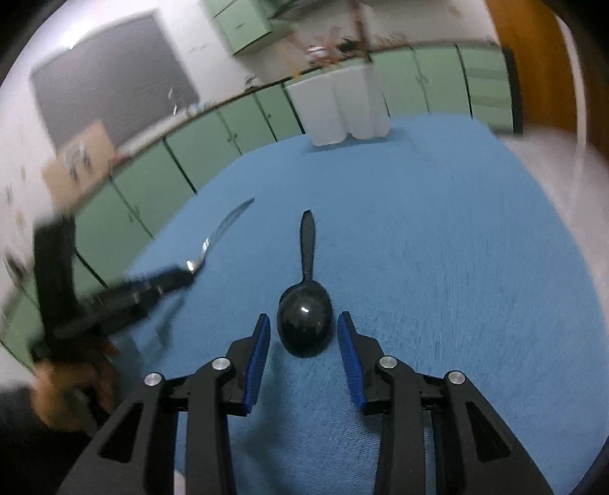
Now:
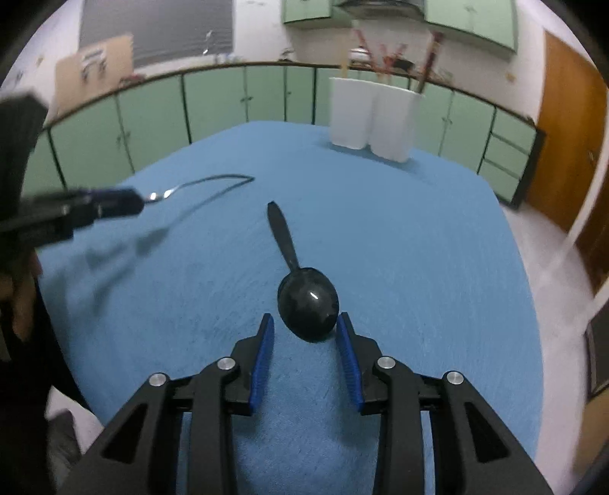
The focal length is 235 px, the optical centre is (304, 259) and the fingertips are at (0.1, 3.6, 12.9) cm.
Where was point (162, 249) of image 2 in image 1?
[194, 293]
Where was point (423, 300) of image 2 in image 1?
[437, 258]
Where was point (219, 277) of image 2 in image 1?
[240, 302]
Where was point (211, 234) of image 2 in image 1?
[227, 266]
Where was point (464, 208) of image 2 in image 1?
[458, 152]
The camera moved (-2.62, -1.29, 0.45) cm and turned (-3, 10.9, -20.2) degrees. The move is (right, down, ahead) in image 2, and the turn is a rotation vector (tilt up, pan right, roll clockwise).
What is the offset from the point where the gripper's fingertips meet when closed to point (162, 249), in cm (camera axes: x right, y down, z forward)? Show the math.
Same point in image 1: (194, 293)
Lens distortion: too large to triangulate
Estimated depth ≈ 18.3 cm
Right of the camera ≈ -12.8 cm
Down from the camera ≈ -0.9 cm
From the fingertips = (right, down, depth) − fingertips = (-12.8, -0.9, 18.3) − (0.1, 3.6, 12.9) = (-12.9, -4.5, 5.4) cm
Is that point where the fingertips would close? no
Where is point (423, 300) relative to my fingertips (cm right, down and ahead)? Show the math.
Same point in image 1: (437, 258)
Lens distortion: significant, but it mostly cancels in the depth
Corrected for the turn = (437, 258) rotated by (3, -10.9, 20.2) degrees = (379, 281)
Disparity in x = 379 − 423 = -44 px
Pixels from centre = 379 − 304 = 75 px
Depth = (focal length × move right − pixels from centre × move ahead) ÷ disparity = (235 × (-2.62) − 75 × 0.45) ÷ (-44) = (-615.7 − 33.75) ÷ (-44) = -649.45 ÷ (-44) = 14.8 cm
Right of the camera ≈ 8.3 cm
Down from the camera ≈ 2.9 cm
From the fingertips = (right, down, depth) − fingertips = (8.3, 2.9, 14.8) − (0.1, 3.6, 12.9) = (8.2, -0.7, 1.9) cm
Is that point where the fingertips would close? no
